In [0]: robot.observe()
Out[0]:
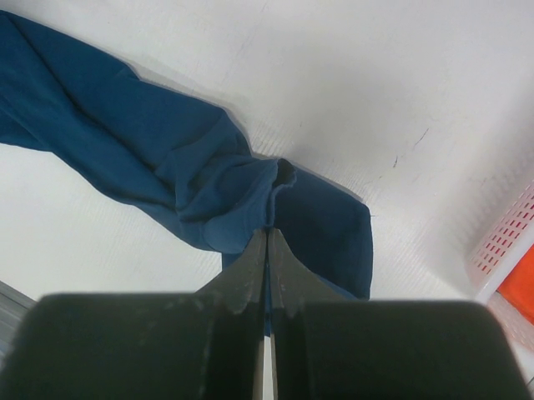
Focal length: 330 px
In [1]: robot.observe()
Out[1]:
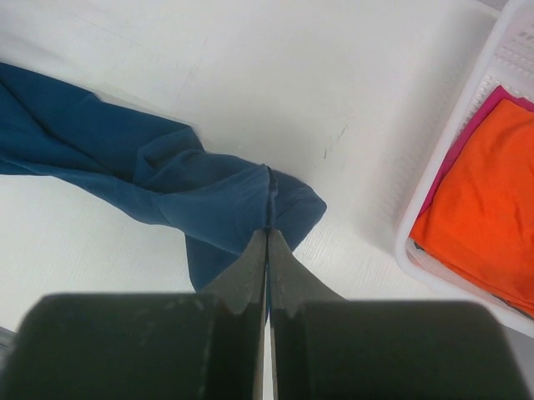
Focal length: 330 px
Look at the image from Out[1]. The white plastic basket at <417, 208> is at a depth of 36.2 centimeters.
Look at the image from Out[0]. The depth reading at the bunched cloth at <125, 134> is 39.4 centimeters.
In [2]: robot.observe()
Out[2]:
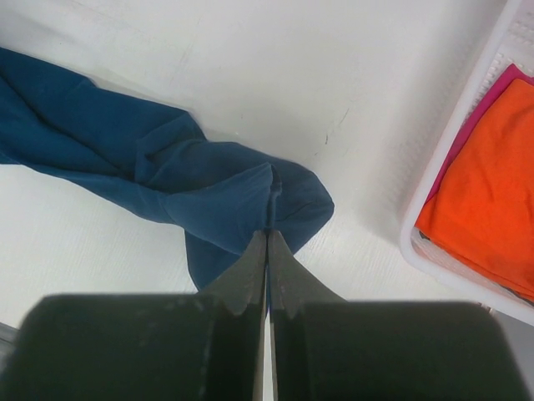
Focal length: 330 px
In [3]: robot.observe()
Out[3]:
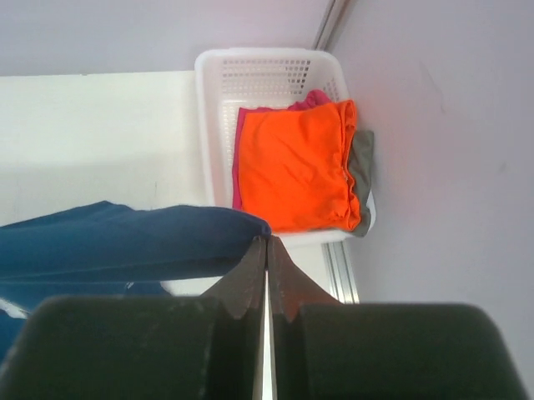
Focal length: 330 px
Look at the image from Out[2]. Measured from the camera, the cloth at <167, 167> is 39.0 centimeters away.
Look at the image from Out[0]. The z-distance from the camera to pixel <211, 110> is 37.6 centimeters.
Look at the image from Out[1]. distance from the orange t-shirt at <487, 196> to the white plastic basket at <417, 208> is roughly 12.9 centimeters
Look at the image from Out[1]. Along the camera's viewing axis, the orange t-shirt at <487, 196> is 41.6 centimeters out.
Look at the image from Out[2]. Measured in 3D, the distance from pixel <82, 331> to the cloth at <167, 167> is 37.7 centimeters.
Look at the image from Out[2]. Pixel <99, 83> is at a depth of 43.5 centimeters.
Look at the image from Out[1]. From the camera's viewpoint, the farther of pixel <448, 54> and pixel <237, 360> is pixel <448, 54>.
